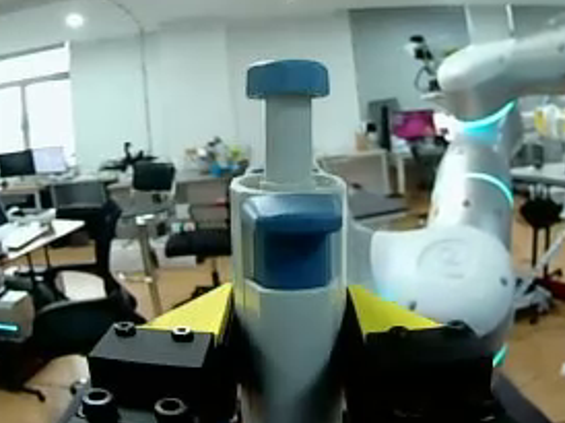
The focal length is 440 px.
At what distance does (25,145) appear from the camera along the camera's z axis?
4988 millimetres

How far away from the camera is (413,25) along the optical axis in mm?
5180

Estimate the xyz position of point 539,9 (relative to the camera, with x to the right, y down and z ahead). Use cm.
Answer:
(387.8, -282.7, 520.1)

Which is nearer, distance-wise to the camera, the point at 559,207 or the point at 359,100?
the point at 559,207

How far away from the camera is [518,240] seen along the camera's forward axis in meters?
3.346

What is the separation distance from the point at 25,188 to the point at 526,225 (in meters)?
5.579

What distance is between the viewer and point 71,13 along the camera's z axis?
378.4cm

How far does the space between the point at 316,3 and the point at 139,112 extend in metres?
2.504

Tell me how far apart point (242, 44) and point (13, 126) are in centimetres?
325.2

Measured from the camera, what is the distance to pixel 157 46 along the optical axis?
15.993 ft

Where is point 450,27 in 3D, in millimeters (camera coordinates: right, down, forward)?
(2297, -2401, 5225)

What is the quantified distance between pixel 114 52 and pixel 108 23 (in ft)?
1.697

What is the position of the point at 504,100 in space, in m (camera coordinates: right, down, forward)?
(0.306, -0.142, 0.533)

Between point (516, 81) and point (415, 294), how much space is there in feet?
1.271

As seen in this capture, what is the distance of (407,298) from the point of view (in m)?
0.288

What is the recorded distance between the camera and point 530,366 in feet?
5.574

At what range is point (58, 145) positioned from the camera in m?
5.025

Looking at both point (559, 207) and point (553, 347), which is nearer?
point (553, 347)

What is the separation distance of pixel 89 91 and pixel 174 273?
2.782 meters

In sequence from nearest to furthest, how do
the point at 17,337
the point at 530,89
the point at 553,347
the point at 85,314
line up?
the point at 530,89, the point at 85,314, the point at 553,347, the point at 17,337

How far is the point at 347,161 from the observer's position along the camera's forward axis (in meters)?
5.086

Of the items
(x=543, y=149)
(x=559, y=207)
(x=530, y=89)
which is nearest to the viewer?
(x=530, y=89)
